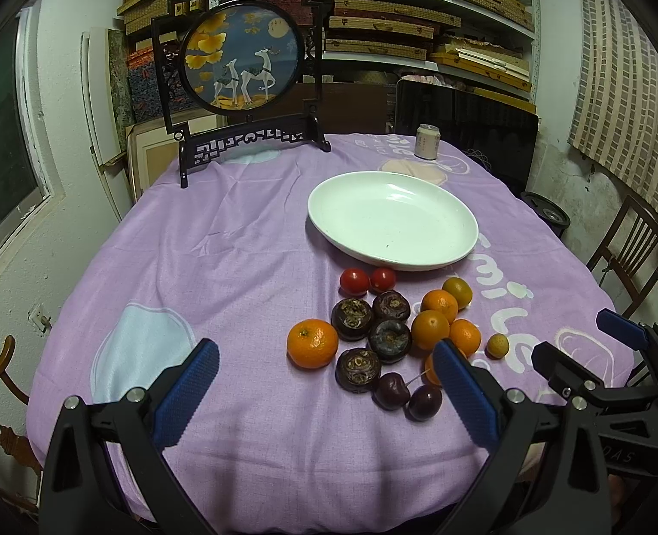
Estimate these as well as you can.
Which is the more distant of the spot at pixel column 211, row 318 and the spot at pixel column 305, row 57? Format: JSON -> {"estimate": "spot at pixel column 305, row 57"}
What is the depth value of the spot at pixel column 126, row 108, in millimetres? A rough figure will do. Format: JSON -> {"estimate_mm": 989}
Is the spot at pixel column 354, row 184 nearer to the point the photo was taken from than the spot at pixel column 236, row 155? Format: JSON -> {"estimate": true}
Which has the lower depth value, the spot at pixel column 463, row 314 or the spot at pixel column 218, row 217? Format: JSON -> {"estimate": "spot at pixel column 463, row 314"}
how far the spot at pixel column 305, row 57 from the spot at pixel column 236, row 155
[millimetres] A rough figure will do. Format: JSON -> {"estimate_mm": 321}
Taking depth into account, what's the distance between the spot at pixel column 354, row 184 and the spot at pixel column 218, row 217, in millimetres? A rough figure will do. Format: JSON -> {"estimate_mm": 240}
